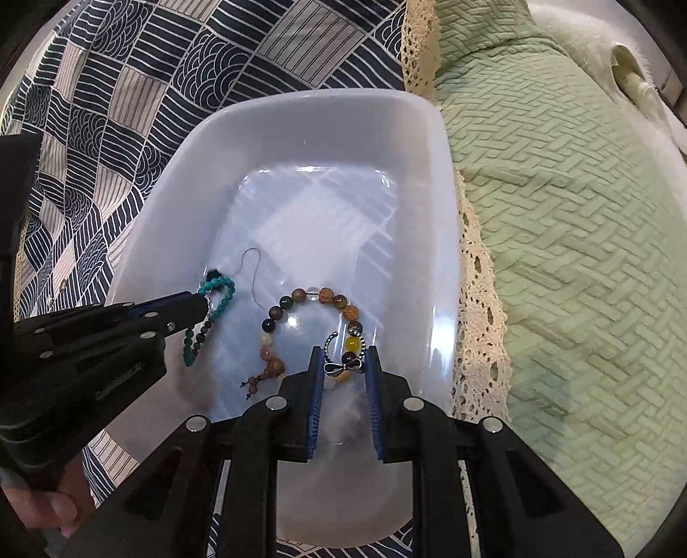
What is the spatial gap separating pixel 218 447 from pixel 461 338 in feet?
0.422

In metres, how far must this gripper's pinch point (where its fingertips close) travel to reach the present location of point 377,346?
0.041

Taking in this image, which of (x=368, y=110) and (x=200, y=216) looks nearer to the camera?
(x=368, y=110)

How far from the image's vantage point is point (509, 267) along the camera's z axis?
0.129 meters

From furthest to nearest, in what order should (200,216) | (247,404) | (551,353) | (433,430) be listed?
(200,216), (247,404), (551,353), (433,430)

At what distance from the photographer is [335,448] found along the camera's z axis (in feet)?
0.476

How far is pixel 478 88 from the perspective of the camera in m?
0.156

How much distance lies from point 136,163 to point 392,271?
329mm

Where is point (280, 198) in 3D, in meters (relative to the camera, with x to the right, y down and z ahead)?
(-0.053, -0.077, 0.220)

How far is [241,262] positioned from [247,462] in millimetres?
172

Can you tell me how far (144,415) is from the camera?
12.5 centimetres

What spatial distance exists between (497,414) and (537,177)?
14.5 cm

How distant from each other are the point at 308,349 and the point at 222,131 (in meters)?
0.203

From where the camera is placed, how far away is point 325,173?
22.3 centimetres

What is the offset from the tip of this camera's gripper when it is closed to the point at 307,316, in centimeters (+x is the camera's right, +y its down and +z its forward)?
(-2.4, -1.6, 5.0)

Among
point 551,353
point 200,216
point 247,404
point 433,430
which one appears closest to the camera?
point 433,430

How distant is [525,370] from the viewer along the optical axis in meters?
0.110

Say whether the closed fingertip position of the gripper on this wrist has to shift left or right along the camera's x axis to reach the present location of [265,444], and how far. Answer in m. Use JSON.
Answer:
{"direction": "left", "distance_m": 0.021}

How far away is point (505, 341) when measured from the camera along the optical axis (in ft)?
0.395

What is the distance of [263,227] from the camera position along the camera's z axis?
21.1cm

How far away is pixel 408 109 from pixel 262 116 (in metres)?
0.124

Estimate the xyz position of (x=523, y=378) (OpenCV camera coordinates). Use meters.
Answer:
(0.096, 0.049, 0.109)

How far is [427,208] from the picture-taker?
0.121 metres

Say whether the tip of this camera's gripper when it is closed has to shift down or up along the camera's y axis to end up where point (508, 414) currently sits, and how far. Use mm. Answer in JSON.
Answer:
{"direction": "down", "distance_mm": 32}

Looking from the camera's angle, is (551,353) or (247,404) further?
(247,404)

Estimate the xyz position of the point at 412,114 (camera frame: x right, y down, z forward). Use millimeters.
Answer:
(50, -120, 153)

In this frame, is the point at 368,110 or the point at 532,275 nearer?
the point at 532,275
